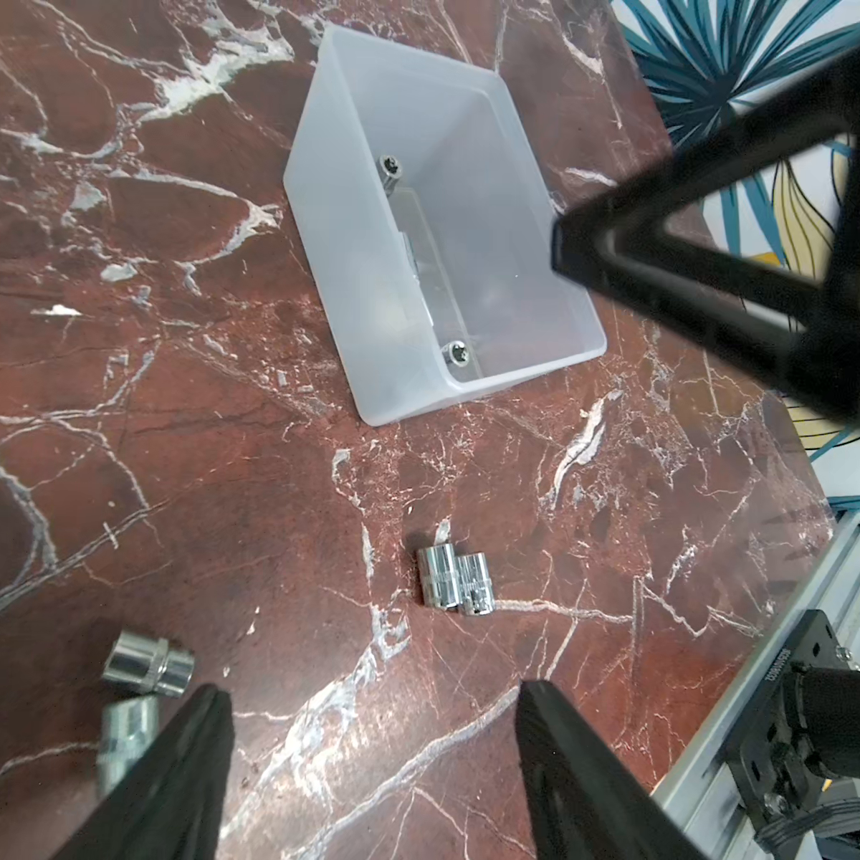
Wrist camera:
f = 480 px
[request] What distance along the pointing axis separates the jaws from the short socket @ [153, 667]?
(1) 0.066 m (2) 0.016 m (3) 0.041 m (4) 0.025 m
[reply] 3
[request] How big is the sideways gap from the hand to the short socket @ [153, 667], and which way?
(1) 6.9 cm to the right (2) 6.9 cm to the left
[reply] 2
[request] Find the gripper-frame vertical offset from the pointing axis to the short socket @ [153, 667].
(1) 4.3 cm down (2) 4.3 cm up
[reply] 1
